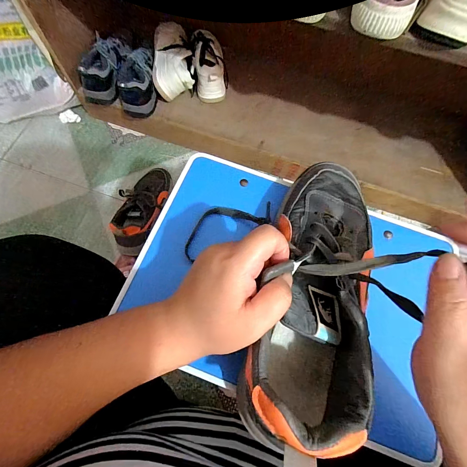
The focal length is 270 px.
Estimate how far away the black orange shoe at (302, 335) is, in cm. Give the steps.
Edge pixels: (315, 163), (315, 458)
Physical size parallel to the image plane ≈ 26.2 cm
Apparent size = 458 - 163 = 295 px
Depth = focal length · physical size / apparent size = 270 · 26.2 / 295 = 24.0 cm
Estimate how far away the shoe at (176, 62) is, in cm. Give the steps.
Edge pixels: (164, 22), (170, 101)
Physical size parallel to the image plane ≈ 22.9 cm
Apparent size = √((170 - 164)² + (101 - 22)²) = 79 px
Depth = focal length · physical size / apparent size = 270 · 22.9 / 79 = 78.3 cm
